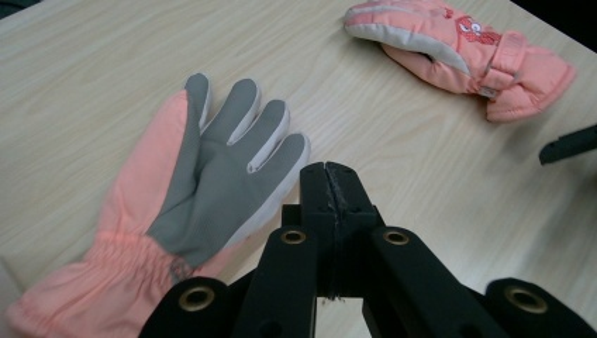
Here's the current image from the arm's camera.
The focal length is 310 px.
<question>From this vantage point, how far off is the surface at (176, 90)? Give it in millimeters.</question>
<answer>276</answer>
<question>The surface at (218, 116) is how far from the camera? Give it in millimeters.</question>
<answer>236</answer>
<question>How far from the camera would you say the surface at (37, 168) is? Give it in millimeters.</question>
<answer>236</answer>
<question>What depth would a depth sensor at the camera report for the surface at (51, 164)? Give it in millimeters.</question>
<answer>238</answer>
